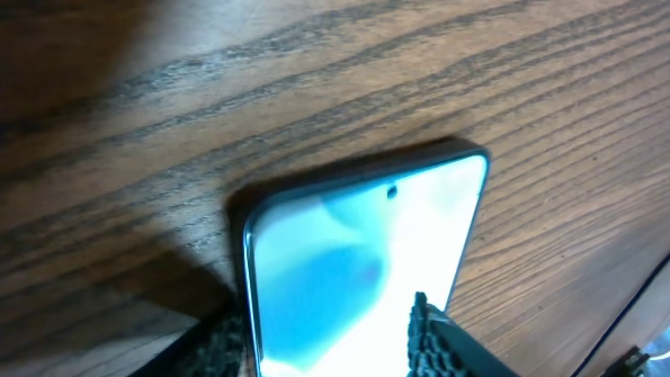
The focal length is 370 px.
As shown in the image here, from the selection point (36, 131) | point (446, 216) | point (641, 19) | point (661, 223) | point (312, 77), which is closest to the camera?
point (36, 131)

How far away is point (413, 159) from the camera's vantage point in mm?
99

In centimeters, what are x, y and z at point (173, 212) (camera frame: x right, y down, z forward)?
(-3.4, 0.5, 7.7)

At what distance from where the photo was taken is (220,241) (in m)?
0.09

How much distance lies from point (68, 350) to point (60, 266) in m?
0.02

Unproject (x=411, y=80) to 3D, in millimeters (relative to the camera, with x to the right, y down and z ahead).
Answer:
(19, -27, 92)

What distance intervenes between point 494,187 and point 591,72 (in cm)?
5.3

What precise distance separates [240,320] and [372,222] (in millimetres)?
43

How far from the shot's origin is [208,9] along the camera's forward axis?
6.2cm

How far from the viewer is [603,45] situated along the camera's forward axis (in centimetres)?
12.6

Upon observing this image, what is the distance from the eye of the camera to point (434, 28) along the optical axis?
8.8 centimetres

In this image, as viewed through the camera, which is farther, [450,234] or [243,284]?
[450,234]

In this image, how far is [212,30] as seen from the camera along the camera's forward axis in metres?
0.06

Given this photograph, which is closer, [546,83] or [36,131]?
[36,131]

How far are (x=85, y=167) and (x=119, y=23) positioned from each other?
0.03 m

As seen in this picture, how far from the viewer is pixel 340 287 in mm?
100

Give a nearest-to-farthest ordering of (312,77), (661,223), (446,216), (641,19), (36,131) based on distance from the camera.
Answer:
(36,131), (312,77), (446,216), (641,19), (661,223)

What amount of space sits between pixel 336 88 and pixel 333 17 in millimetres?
15

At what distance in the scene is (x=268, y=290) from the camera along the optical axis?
3.44 inches

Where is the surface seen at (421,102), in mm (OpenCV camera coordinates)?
(23, -23, 97)

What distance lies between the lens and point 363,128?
91 mm

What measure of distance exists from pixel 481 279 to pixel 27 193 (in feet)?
0.53

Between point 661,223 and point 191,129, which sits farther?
point 661,223
